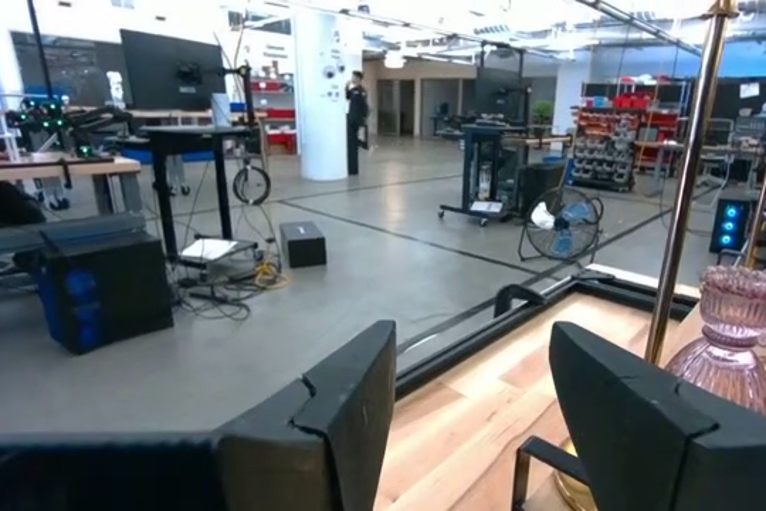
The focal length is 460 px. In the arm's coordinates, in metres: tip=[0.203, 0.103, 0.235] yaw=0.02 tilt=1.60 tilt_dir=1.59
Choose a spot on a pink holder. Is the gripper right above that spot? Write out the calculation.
Pink holder: pixel (739, 341)
Going straight down, the gripper lands: below the image
Error right in the image: about 0.136 m
Error up in the image: about 0.097 m
Image right, in the arm's axes = (cos(yaw), sin(yaw)) = (cos(0.02), sin(0.02)) = (1.000, 0.020)
Image up, in the arm's axes = (-sin(yaw), cos(yaw)) = (-0.020, 1.000)
Move = error right * image right + error up * image up = 0.136 * (1.000, 0.020) + 0.097 * (-0.020, 1.000) = (0.134, 0.100) m
Goal = tip + move = (0.203, 0.103) + (0.134, 0.100) = (0.337, 0.203) m
Distance to move = sqrt(0.134^2 + 0.100^2) = 0.167 m
Lined up (within 0.02 m)? 0.167 >= 0.02, so no
